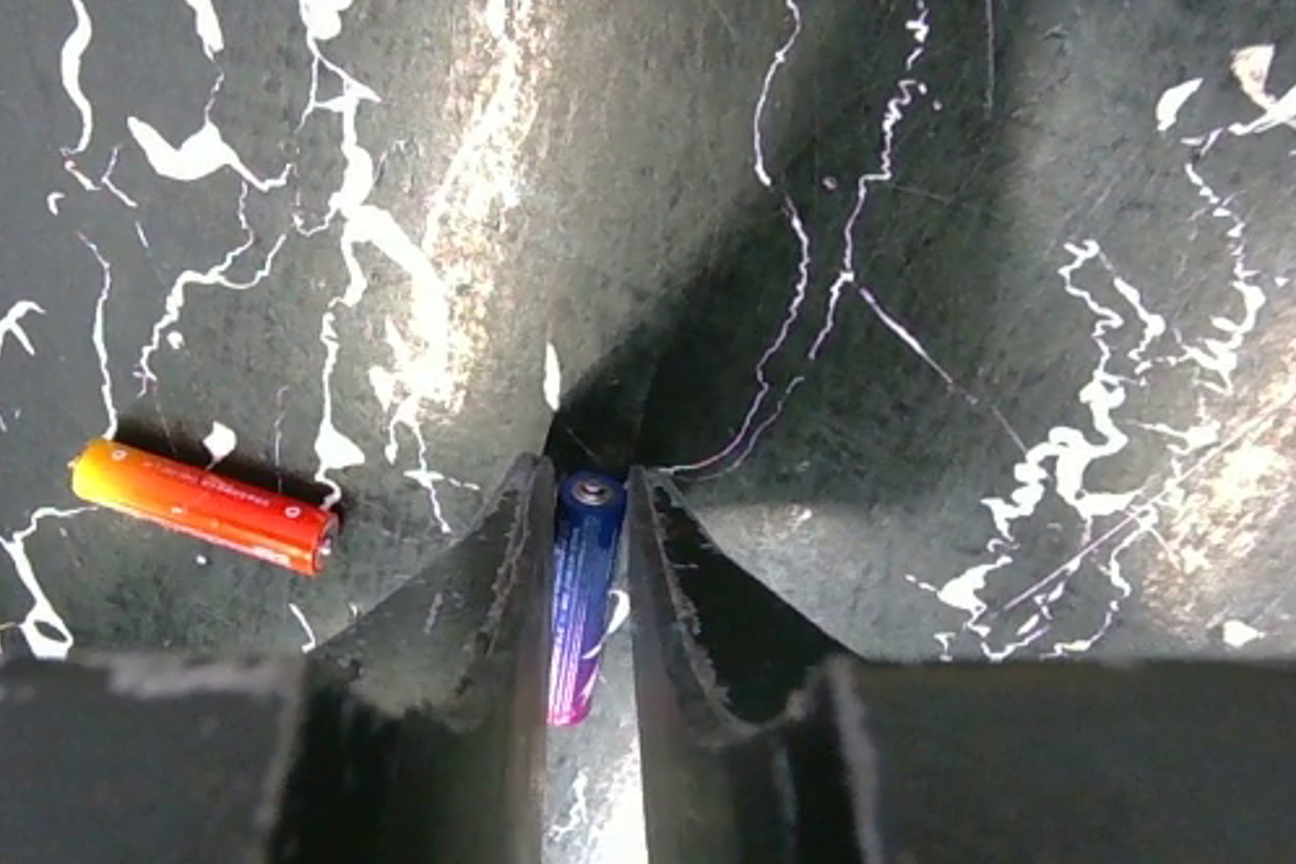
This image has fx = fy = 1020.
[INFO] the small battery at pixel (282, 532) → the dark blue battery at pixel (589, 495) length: 52 millimeters
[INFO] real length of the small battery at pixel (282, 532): 44 millimeters
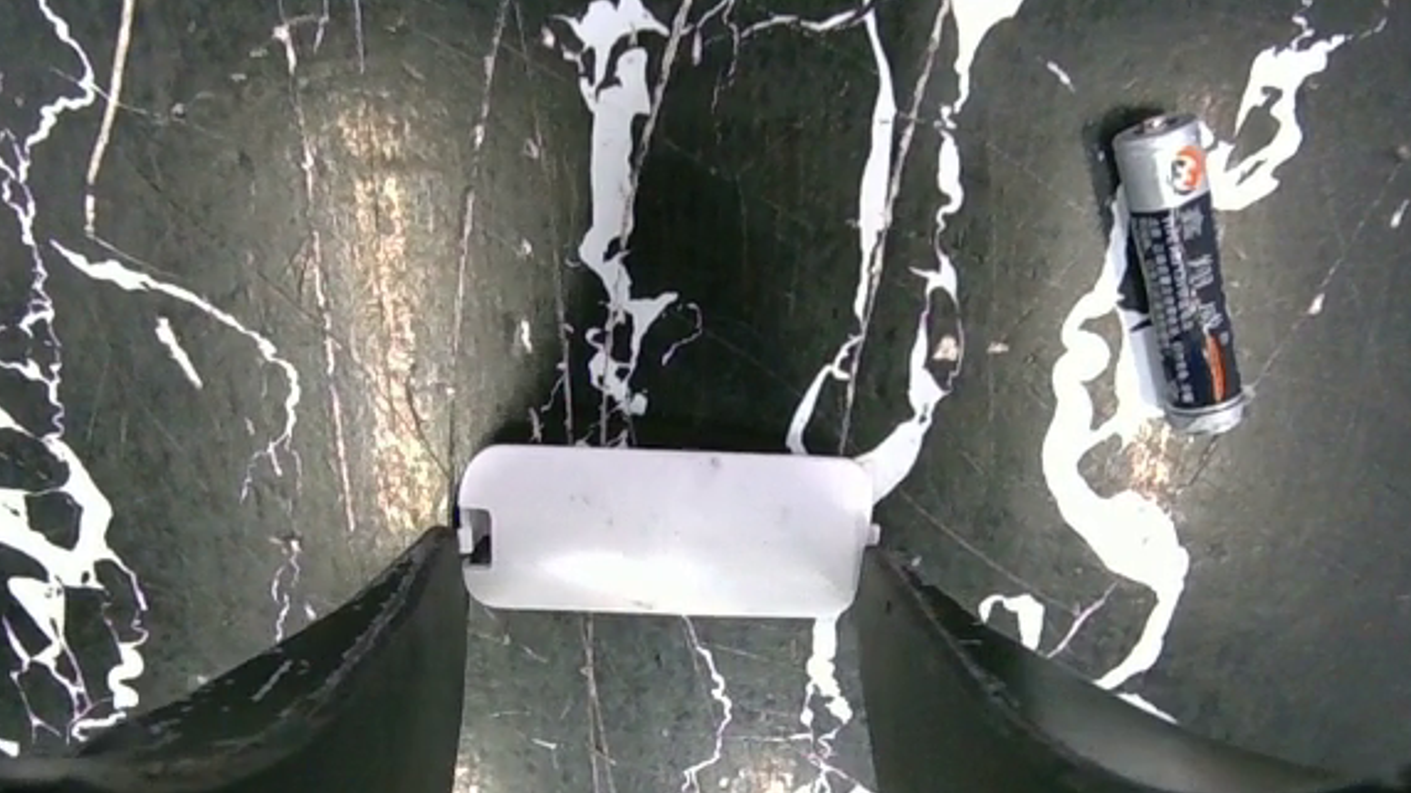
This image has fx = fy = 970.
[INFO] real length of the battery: 43 millimeters
